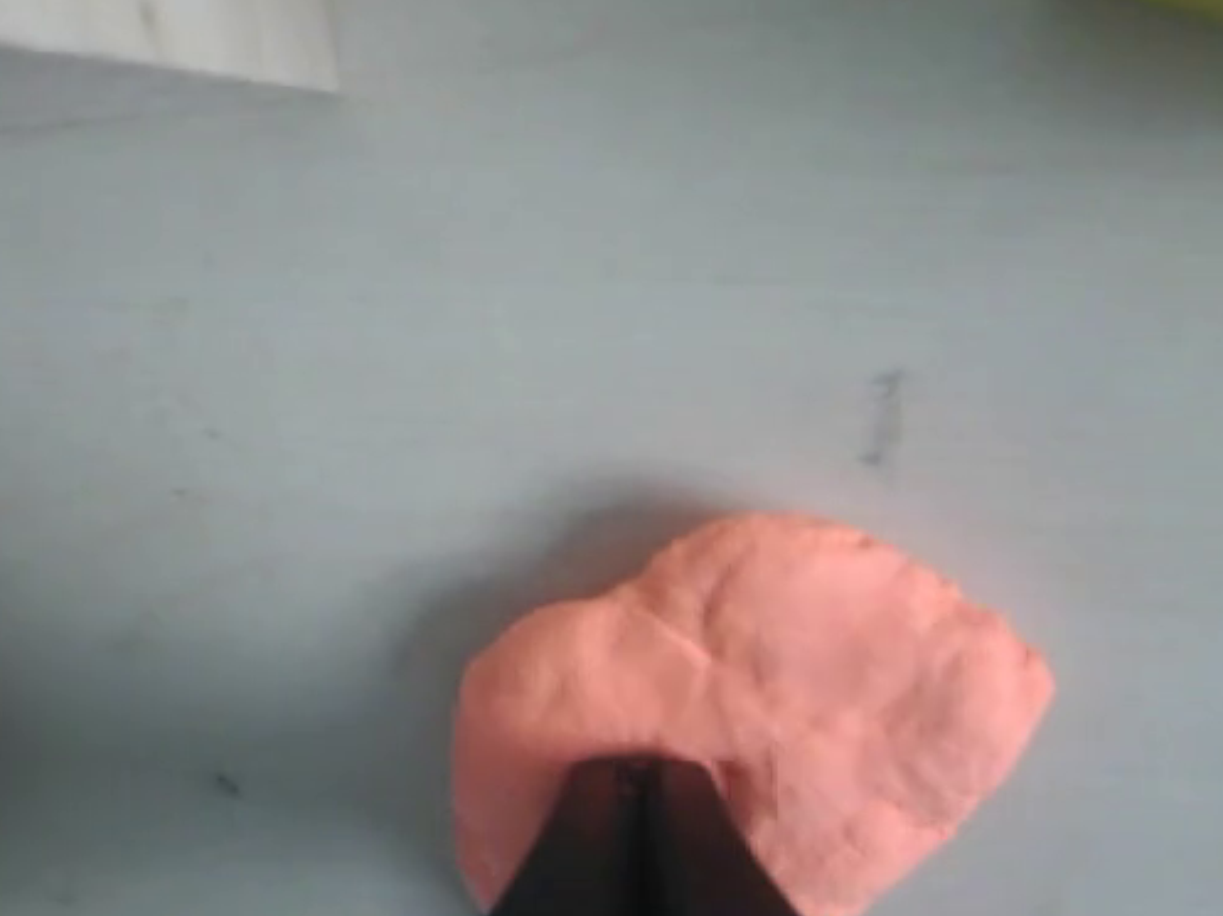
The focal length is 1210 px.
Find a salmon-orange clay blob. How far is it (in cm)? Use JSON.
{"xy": [783, 651], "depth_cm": 11.9}
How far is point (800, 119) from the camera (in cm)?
11.5
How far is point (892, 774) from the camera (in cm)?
11.9
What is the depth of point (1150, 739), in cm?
12.5
